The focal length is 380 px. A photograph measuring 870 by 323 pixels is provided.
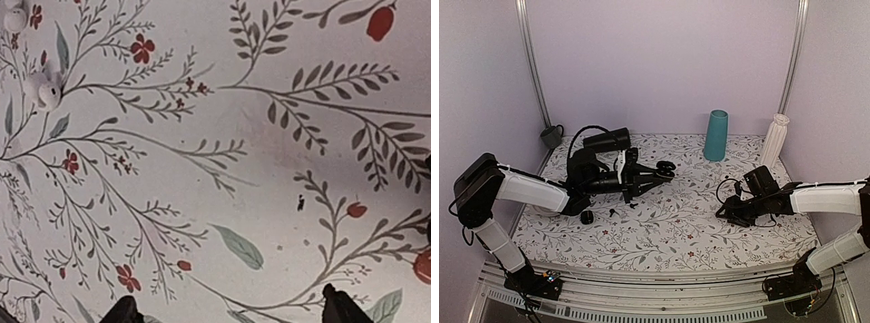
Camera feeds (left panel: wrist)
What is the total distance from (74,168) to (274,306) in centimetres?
13.4

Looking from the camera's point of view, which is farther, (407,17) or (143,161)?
(143,161)

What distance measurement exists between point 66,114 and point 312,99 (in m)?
0.145

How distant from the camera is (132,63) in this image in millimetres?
166

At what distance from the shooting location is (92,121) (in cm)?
19.1

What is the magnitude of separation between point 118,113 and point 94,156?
1.31 inches

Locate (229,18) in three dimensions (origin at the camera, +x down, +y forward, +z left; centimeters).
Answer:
(-5.2, 13.2, -0.5)

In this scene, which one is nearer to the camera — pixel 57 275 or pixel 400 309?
pixel 400 309

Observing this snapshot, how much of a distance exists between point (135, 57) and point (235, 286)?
0.359ft

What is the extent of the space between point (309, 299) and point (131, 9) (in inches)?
5.70

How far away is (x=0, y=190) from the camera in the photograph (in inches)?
11.45

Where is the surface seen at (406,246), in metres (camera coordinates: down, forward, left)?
(0.029, 0.111, -0.061)

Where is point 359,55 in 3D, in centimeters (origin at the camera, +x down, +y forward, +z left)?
(-3.2, 10.8, -4.4)

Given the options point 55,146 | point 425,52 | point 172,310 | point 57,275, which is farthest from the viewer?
point 57,275

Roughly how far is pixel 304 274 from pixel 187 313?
7.1 cm

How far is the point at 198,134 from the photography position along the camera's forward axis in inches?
5.95

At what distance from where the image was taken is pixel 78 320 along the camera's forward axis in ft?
0.830

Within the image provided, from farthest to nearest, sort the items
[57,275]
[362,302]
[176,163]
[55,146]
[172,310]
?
[57,275] → [55,146] → [172,310] → [176,163] → [362,302]

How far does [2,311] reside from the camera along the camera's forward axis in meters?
0.377

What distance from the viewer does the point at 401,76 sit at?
0.102m

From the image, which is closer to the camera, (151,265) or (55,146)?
(151,265)

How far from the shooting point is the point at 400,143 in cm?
10.7

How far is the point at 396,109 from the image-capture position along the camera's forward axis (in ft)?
0.345
